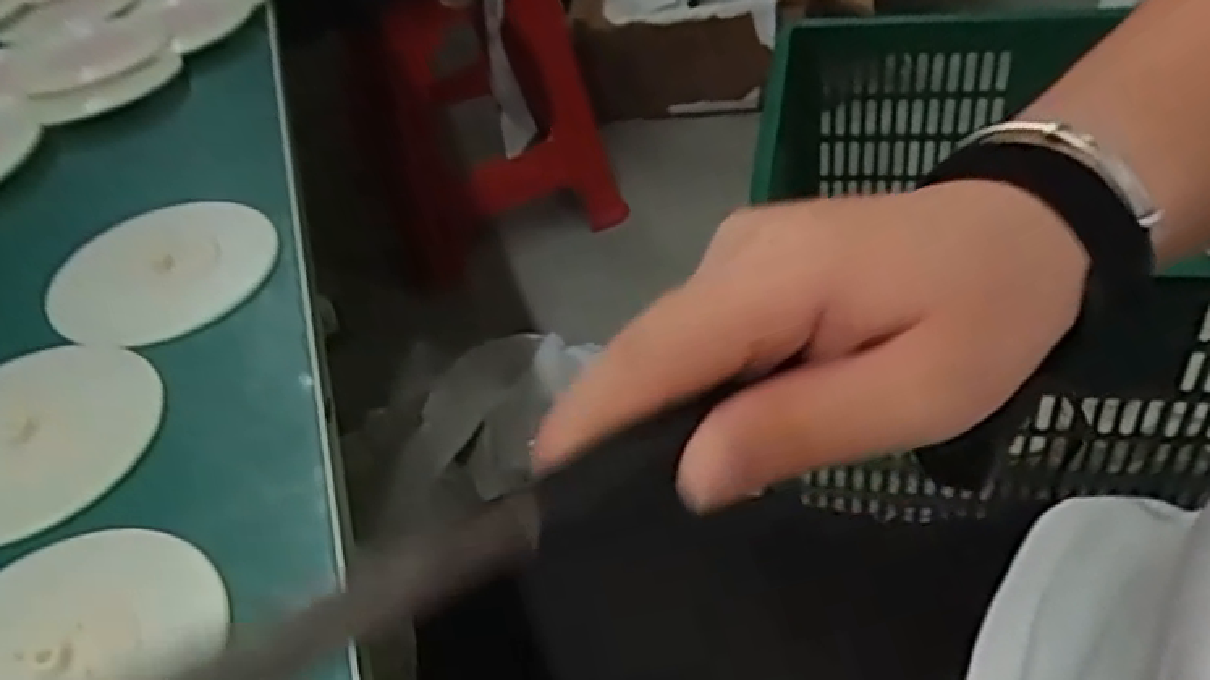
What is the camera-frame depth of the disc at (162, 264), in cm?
38.9
